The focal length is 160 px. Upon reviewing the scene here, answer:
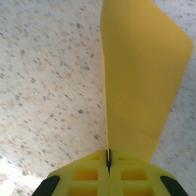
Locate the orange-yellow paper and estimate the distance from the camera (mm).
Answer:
(139, 69), 139 mm

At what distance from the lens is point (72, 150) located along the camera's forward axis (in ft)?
0.420

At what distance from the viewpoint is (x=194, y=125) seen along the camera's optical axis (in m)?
0.136

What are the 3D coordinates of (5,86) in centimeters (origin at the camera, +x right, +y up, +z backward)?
(-7.4, 0.9, -13.1)

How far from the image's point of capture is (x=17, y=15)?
0.139m

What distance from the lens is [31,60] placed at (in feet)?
0.442

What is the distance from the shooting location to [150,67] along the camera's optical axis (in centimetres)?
13.9

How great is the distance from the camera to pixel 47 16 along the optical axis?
14.0 cm

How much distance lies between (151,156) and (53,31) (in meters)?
0.134

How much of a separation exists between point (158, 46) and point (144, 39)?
0.013 meters

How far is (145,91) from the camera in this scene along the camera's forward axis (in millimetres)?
137

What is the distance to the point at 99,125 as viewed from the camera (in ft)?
0.431

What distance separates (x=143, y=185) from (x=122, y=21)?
134 mm

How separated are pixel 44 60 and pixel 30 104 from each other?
3.8 cm

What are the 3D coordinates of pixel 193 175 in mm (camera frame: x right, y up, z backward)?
(82, -67, -131)
